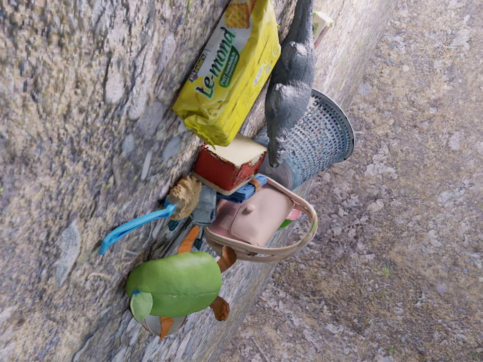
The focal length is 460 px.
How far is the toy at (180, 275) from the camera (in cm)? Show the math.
Edges: (134, 318), (233, 250)
True span parallel to the image plane: about 22.3 cm
Span in pixels = sqrt((233 - 134)^2 + (318 - 250)^2) = 120 px
Depth = focal length * true span / span in pixels = 460 * 22.3 / 120 = 85.5 cm
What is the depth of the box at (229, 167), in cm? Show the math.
Edges: (243, 135), (216, 190)
True span parallel to the image plane: about 11.8 cm
Span in pixels = sqrt((243 - 216)^2 + (190 - 135)^2) = 61 px
Depth = focal length * true span / span in pixels = 460 * 11.8 / 61 = 89.0 cm
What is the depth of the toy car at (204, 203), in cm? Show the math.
Edges: (213, 188), (198, 225)
True span parallel to the image plane: about 7.6 cm
Span in pixels = sqrt((213 - 198)^2 + (225 - 188)^2) = 40 px
Depth = focal length * true span / span in pixels = 460 * 7.6 / 40 = 87.4 cm
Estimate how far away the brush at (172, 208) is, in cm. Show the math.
Edges: (101, 254), (198, 181)
True span parallel to the image plane: about 19.4 cm
Span in pixels = sqrt((198 - 101)^2 + (254 - 181)^2) = 121 px
Depth = focal length * true span / span in pixels = 460 * 19.4 / 121 = 73.8 cm
